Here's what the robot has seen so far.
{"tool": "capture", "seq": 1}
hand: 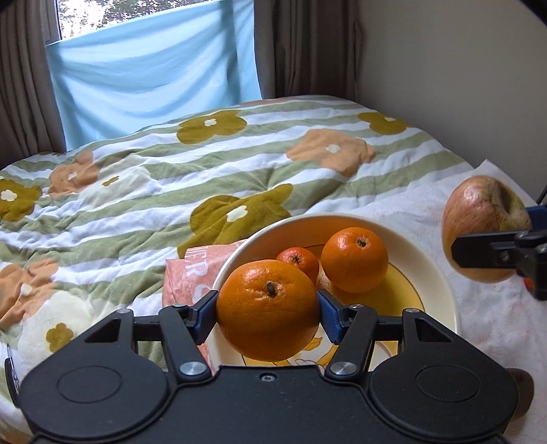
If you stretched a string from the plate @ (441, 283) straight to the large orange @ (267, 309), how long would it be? 16.2 cm
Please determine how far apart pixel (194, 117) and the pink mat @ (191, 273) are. 93.2 cm
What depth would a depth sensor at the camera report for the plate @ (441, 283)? 18.0 cm
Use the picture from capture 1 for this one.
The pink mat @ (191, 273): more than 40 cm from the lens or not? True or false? False
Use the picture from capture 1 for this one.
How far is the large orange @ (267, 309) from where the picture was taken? 11.6 cm
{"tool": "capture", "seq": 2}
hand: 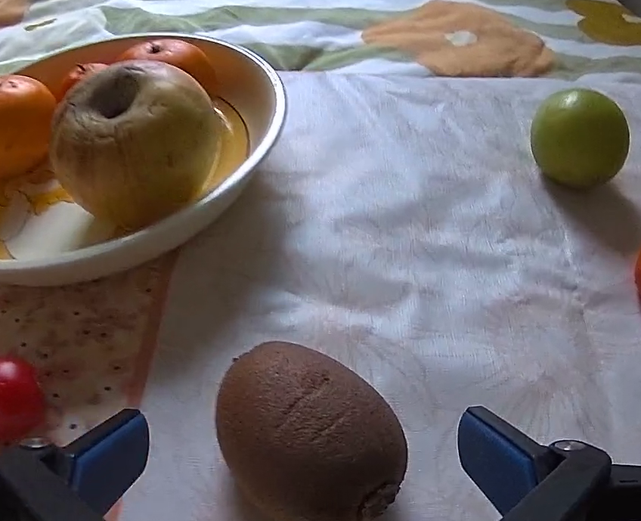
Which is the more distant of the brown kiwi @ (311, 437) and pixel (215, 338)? Pixel (215, 338)
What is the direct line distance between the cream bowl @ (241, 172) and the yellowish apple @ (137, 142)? 4.3 cm
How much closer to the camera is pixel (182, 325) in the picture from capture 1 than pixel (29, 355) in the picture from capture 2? 11.5 cm
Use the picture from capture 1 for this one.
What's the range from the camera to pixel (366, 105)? 124.1 cm
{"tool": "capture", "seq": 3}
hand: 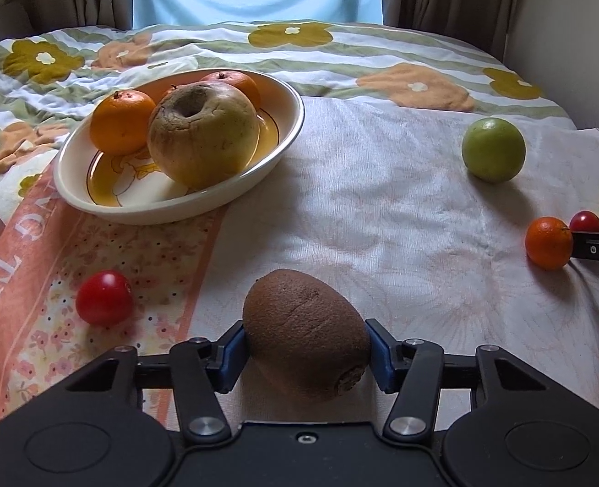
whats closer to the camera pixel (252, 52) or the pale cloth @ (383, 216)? The pale cloth @ (383, 216)
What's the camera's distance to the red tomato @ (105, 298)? 15.5 cm
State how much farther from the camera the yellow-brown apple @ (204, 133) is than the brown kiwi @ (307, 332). 6.1 cm
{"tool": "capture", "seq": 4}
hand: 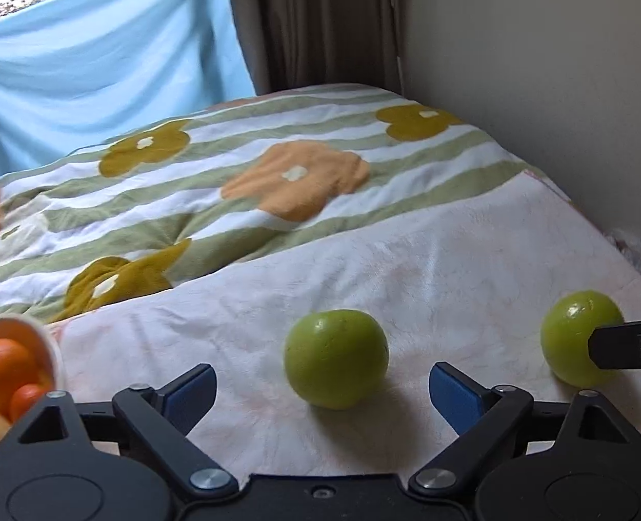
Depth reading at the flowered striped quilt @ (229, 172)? 78.2 cm
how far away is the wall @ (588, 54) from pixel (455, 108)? 53.1 cm
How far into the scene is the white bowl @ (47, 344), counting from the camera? 19.1 cm
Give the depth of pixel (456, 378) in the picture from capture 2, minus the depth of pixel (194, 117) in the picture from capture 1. -75.6 cm
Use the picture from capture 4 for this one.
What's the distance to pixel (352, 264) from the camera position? 27.4 cm
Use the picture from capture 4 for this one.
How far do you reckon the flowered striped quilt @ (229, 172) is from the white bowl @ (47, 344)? 63.7 cm
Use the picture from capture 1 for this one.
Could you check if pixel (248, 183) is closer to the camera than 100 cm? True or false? True
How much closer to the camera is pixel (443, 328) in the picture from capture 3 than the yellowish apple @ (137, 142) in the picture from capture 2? 3.3 cm
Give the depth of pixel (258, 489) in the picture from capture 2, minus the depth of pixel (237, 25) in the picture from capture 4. -97.9 cm
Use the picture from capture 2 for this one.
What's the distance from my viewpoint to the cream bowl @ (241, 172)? 22.0 cm
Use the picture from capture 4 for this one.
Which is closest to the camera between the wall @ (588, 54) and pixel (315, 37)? The wall @ (588, 54)
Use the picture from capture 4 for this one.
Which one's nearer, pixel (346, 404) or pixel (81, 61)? Pixel (346, 404)
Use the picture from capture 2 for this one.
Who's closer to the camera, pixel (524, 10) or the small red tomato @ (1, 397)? The small red tomato @ (1, 397)
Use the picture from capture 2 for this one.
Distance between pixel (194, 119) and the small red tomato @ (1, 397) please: 12.6 cm
